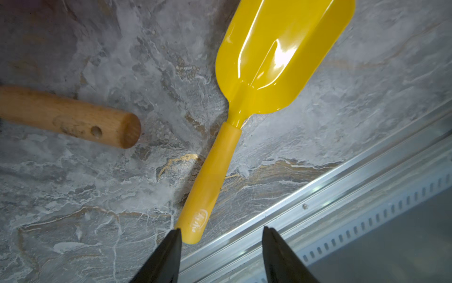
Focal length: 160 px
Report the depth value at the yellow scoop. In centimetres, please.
11.0 cm
